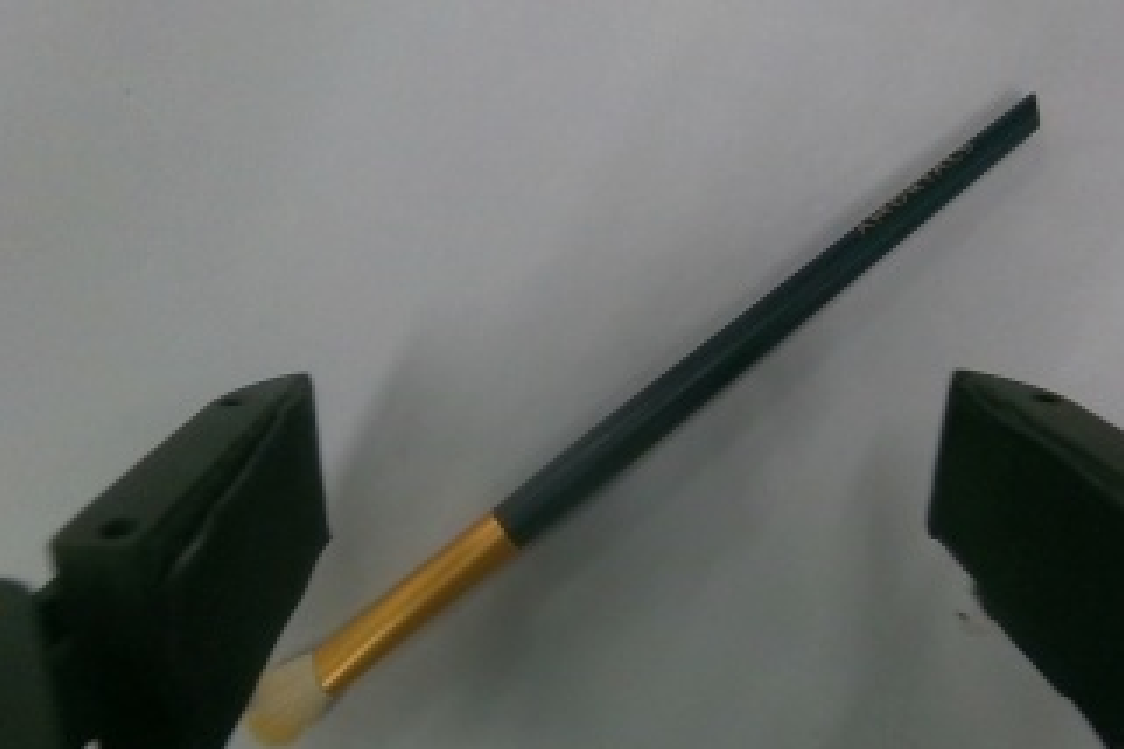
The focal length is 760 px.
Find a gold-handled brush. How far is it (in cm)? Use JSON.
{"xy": [313, 677], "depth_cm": 12.0}
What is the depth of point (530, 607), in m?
0.121
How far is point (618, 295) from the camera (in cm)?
12.2
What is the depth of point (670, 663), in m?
0.122
